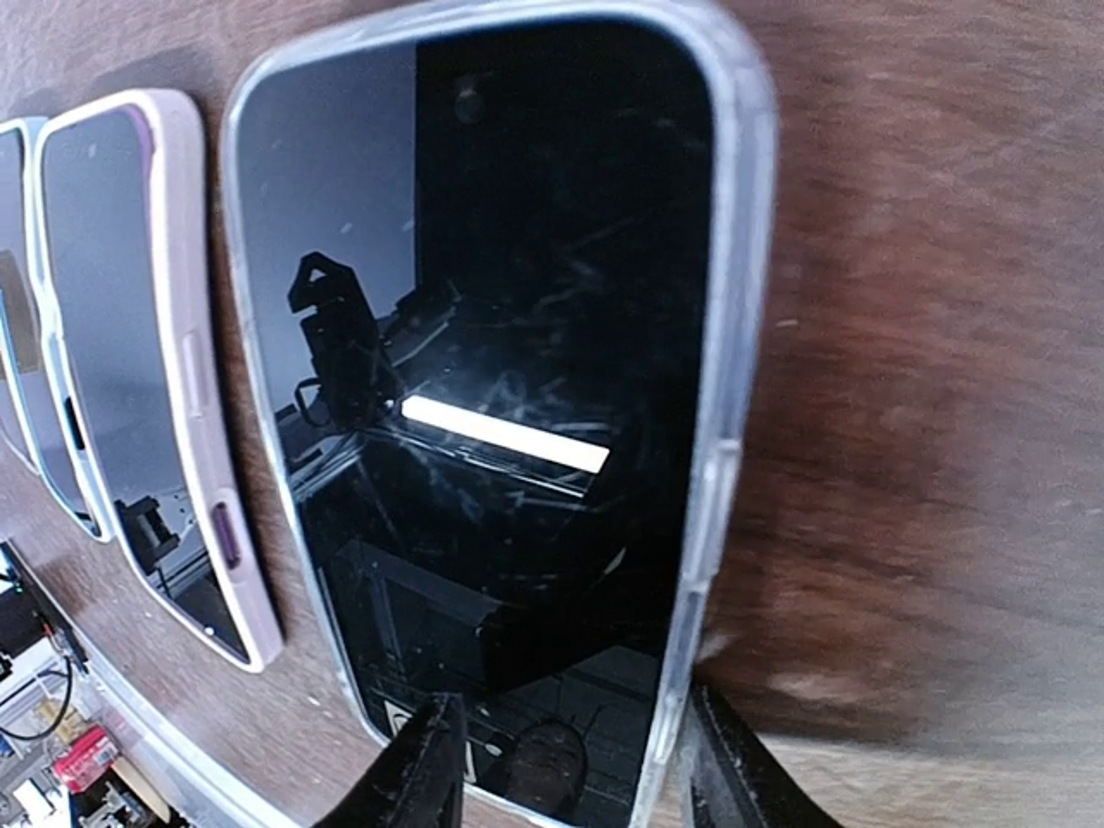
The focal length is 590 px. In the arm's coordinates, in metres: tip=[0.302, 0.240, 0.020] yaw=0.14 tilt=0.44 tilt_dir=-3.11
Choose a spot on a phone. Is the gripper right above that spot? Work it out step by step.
Phone: pixel (121, 180)
Where the gripper would land: (576, 712)
Error right in the picture: about -0.091 m
Error up in the picture: about 0.098 m
Picture right, in the arm's axes = (cos(yaw), sin(yaw)) = (cos(0.14), sin(0.14)) = (0.990, 0.140)
Picture up, in the arm's axes = (-sin(yaw), cos(yaw)) = (-0.140, 0.990)
Move = error right * picture right + error up * picture up = -0.091 * (0.990, 0.140) + 0.098 * (-0.140, 0.990) = (-0.104, 0.084) m
New position = tip + move = (0.302, 0.240) + (-0.104, 0.084) = (0.198, 0.324) m
Length of the move = sqrt((-0.104)^2 + 0.084^2) = 0.134 m
Lined up (within 0.02 m)? 0.134 >= 0.02, so no
